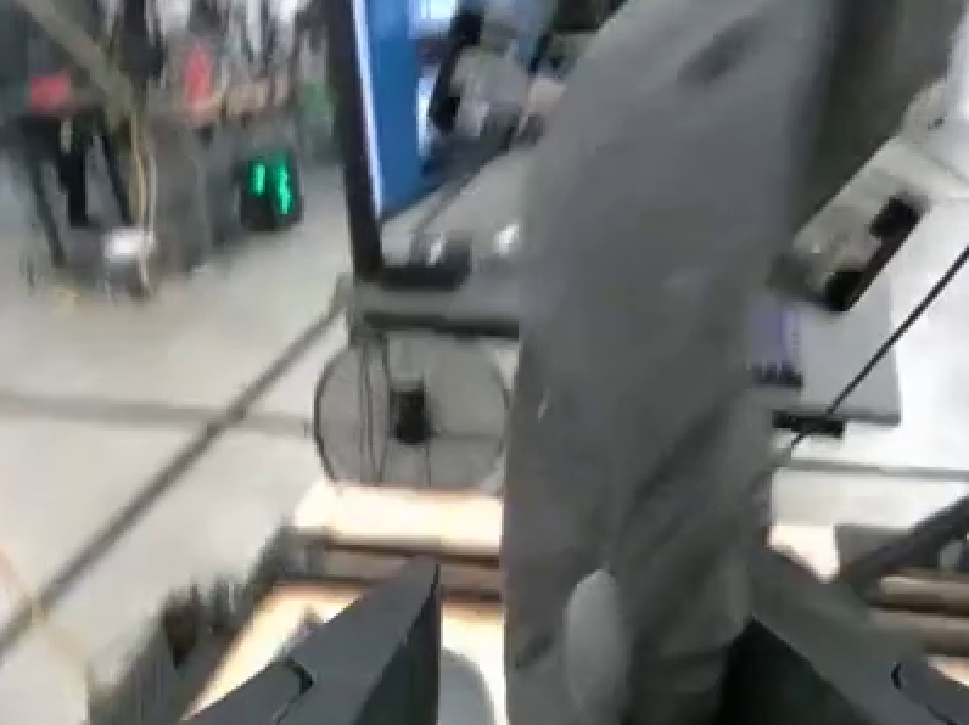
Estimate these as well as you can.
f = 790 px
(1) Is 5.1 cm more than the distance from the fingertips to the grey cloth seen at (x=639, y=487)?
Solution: Yep.
